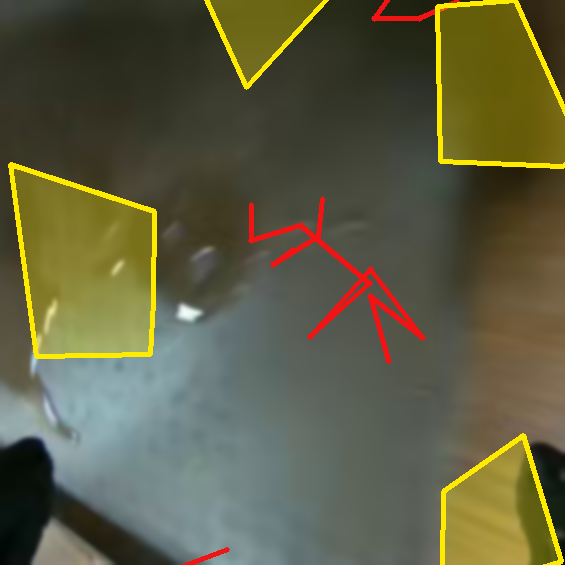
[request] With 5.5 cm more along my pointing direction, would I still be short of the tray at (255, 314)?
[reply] Yes
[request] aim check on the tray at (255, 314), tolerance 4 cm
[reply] Yes
